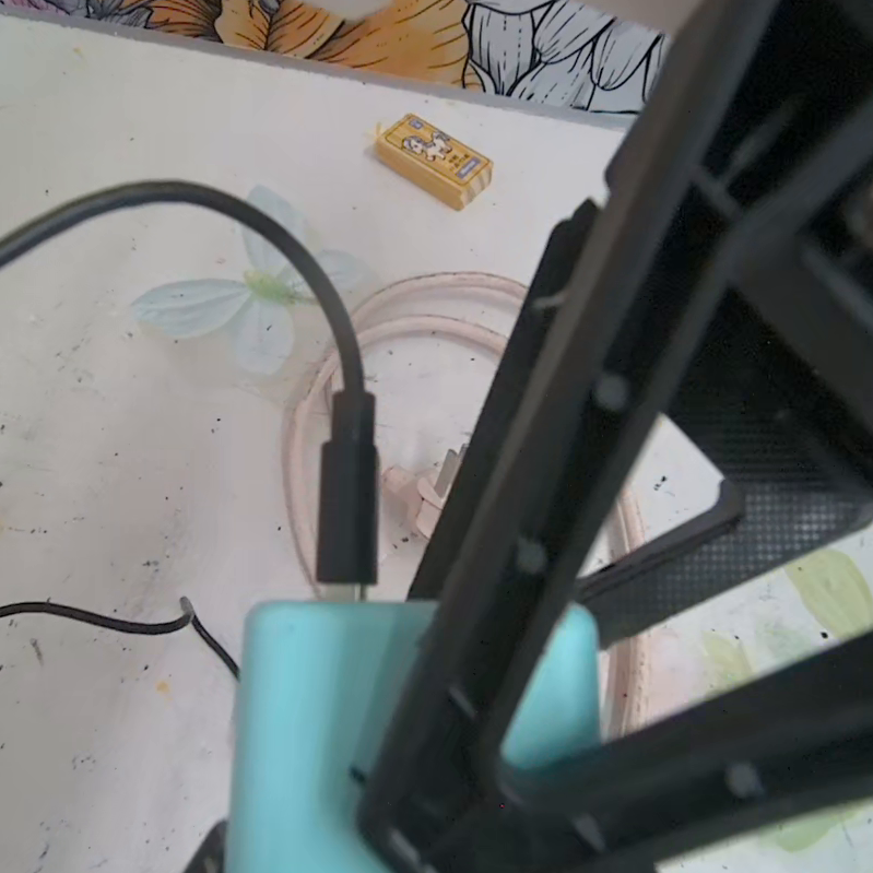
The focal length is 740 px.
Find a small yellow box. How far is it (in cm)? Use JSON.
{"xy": [417, 150], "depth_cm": 40.9}
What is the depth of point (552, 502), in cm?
6.4
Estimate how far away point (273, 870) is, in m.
0.07
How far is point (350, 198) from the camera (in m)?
0.41
